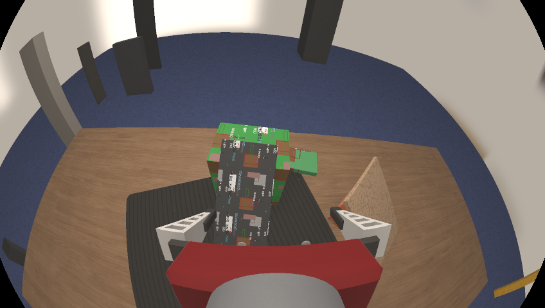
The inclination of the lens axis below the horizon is 49 degrees.
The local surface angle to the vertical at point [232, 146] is 52 degrees.
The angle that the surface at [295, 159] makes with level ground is 0 degrees.
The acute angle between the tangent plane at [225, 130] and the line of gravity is 90 degrees.
